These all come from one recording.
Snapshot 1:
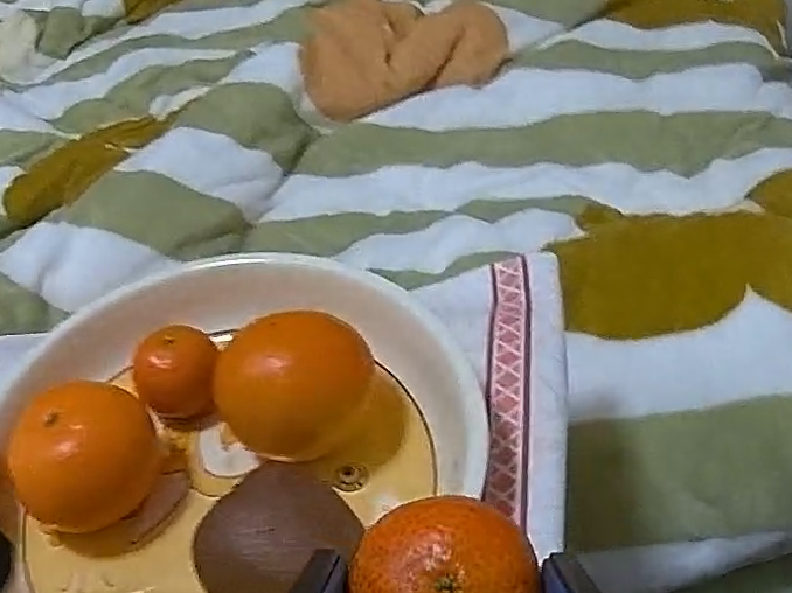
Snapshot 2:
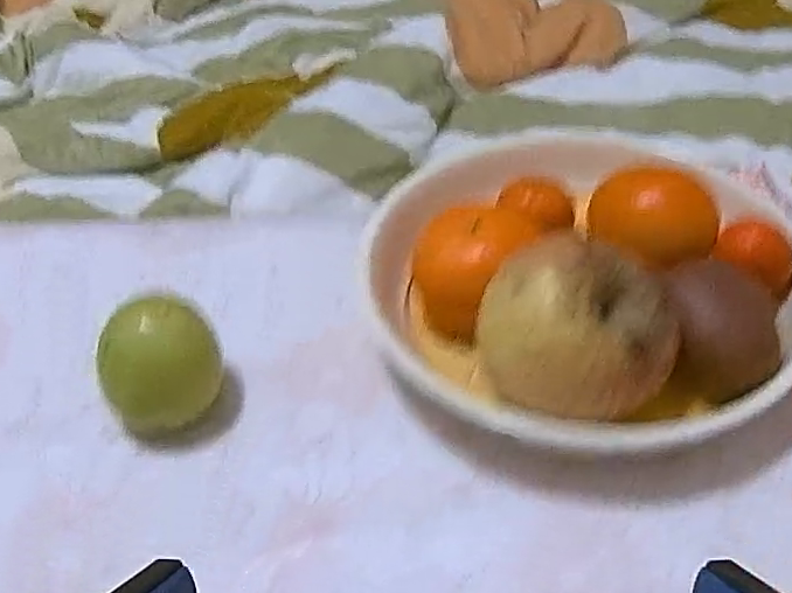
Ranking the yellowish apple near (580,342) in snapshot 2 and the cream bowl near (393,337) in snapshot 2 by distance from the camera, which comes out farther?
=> The cream bowl.
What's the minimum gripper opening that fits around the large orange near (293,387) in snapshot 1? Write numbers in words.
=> Two inches.
